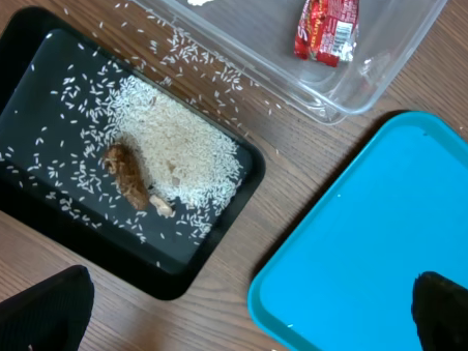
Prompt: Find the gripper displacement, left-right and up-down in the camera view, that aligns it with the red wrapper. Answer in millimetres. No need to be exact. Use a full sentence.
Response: Lining the jaws up with the red wrapper requires a translation of 70 millimetres to the right and 56 millimetres up.

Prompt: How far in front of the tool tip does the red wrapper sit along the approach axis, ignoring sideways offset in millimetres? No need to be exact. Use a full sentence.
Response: The forward offset of the red wrapper from the gripper's fingertips along the gripper's pointing direction is 279 millimetres.

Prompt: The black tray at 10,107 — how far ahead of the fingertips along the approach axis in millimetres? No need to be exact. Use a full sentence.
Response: The approach depth from the fingertips to the black tray at 10,107 is about 260 millimetres.

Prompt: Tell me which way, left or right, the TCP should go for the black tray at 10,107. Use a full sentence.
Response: From the hand's current position, the black tray at 10,107 is to the left.

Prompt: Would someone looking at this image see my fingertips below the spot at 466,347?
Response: No.

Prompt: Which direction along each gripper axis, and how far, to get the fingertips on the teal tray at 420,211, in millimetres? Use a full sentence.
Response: In the end effector's own frame, reaching the teal tray at 420,211 takes a move of 190 millimetres to the right, 145 millimetres down and 253 millimetres forward.

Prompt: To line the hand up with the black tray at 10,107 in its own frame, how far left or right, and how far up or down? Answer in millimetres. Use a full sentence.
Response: In the tool frame, pointing the fingers straight at the black tray at 10,107 calls for a shift of 250 millimetres to the left and 23 millimetres down.

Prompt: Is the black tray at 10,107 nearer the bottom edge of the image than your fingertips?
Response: No.

